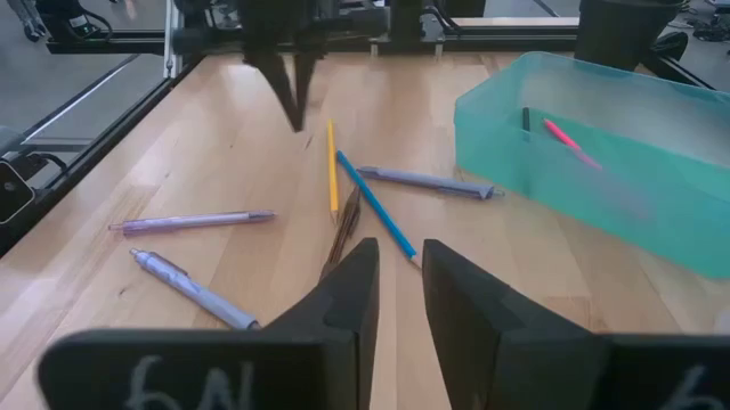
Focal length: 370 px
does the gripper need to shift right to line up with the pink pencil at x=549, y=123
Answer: yep
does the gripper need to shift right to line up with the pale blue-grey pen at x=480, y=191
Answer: yep
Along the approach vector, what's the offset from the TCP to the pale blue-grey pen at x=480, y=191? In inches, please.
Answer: 9.1 in
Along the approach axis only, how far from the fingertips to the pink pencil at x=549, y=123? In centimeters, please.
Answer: 35.1 cm
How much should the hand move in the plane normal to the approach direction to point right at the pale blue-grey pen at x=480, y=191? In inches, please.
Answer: right by 3.8 in / down by 2.2 in
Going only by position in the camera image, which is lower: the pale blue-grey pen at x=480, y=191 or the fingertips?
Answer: the fingertips
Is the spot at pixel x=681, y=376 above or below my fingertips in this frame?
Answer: below
